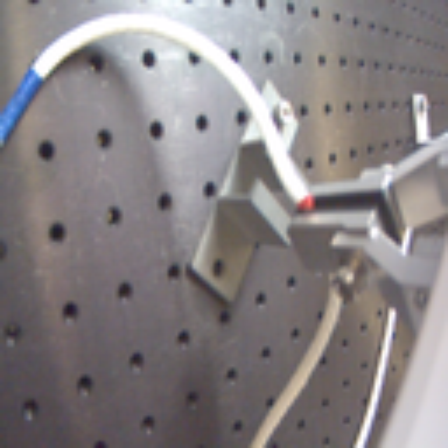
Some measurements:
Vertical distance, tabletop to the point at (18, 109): 0 mm
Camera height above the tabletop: 145 mm
